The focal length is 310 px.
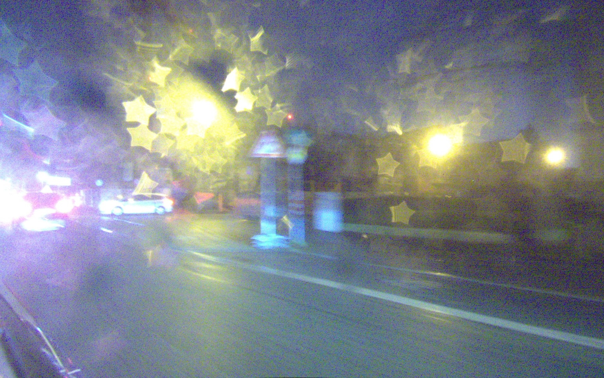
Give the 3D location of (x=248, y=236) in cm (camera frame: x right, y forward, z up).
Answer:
(-164, 1061, -158)

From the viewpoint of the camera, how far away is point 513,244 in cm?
814

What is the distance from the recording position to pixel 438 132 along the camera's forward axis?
56.5 meters

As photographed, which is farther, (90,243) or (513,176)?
(513,176)

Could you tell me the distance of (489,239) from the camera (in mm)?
8777

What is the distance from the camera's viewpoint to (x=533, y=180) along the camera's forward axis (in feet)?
40.6

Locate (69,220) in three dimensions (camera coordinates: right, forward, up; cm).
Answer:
(-843, 1161, -115)

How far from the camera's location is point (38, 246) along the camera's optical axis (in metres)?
9.09

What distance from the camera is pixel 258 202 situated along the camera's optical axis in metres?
17.3

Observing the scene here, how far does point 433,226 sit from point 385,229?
1.56 m

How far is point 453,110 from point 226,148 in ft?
97.2

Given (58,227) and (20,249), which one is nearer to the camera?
(20,249)

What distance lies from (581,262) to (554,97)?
12.1ft

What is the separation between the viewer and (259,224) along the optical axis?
15.0 meters

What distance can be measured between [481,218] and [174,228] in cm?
1152

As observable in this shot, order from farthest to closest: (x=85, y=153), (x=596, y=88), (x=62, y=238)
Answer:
(x=85, y=153) → (x=62, y=238) → (x=596, y=88)

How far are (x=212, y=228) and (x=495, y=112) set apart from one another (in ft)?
35.5

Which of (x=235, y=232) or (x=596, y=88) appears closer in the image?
(x=596, y=88)

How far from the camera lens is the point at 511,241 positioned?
8.39 meters

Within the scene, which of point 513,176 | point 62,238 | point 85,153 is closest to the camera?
point 62,238

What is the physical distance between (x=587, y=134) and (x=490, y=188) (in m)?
11.4

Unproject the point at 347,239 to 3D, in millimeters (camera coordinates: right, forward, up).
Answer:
(1646, 10265, -1635)

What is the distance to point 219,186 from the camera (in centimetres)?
3767
